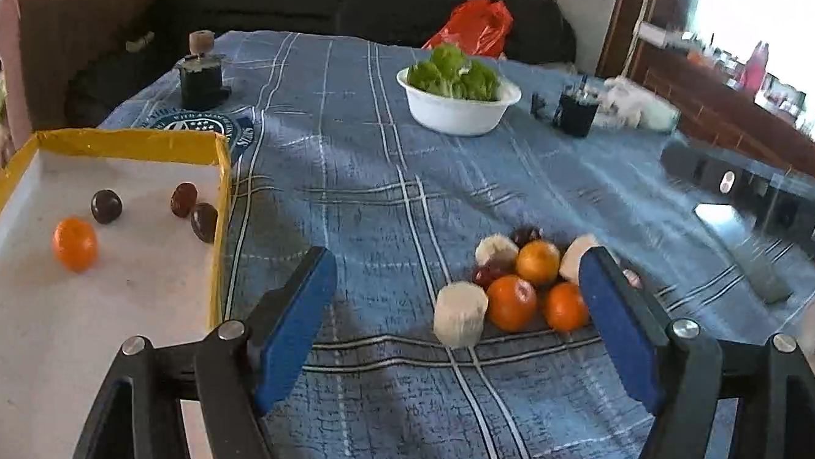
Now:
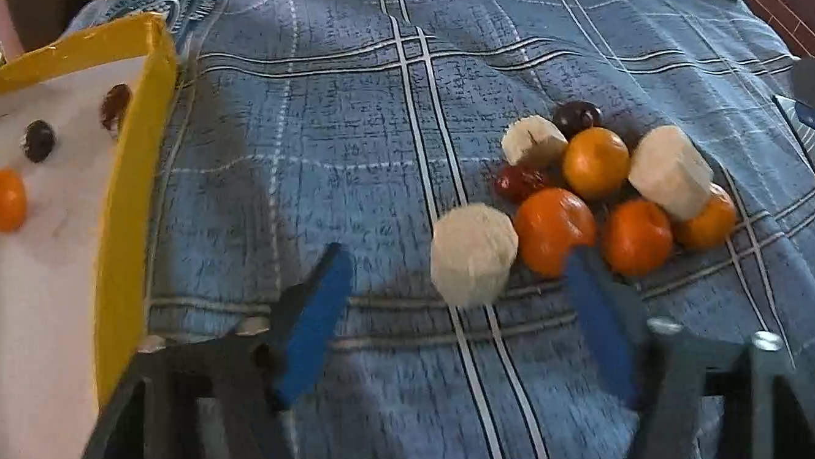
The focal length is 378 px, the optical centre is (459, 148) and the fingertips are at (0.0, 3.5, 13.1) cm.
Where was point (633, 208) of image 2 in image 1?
[562, 288]
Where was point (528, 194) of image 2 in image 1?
[494, 280]
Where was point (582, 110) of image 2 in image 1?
[529, 231]
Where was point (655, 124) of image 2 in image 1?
[583, 238]
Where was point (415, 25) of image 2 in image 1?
[413, 173]
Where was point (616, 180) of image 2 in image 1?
[551, 273]
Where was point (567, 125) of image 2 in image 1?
[519, 240]
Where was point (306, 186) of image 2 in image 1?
[350, 273]
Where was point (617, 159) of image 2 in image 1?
[552, 259]
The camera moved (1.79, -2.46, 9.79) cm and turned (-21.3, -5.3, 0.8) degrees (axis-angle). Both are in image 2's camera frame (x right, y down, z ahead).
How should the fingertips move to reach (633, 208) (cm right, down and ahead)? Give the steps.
Same point in image 1: (562, 288)
Lens distortion: too large to triangulate
Depth ≈ 14.9 cm
Right of the camera ≈ 7.5 cm
Down from the camera ≈ 2.6 cm
Offset = (right, down, depth) - fingertips = (7.5, 2.6, 14.9) - (0.0, 3.5, 13.1) = (7.5, -0.9, 1.8) cm
Between the fingers? no
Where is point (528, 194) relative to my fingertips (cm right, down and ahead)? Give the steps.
Same point in image 1: (494, 280)
Lens distortion: too large to triangulate
Depth ≈ 16.0 cm
Right of the camera = (x - centre x) * depth / focal length = (528 - 459) * 16.0 / 378 = 2.9 cm
Down from the camera = (y - centre y) * depth / focal length = (194 - 148) * 16.0 / 378 = 1.9 cm
Offset = (right, down, depth) - fingertips = (2.9, 1.9, 16.0) - (0.0, 3.5, 13.1) = (2.9, -1.6, 2.9) cm
Between the fingers? no
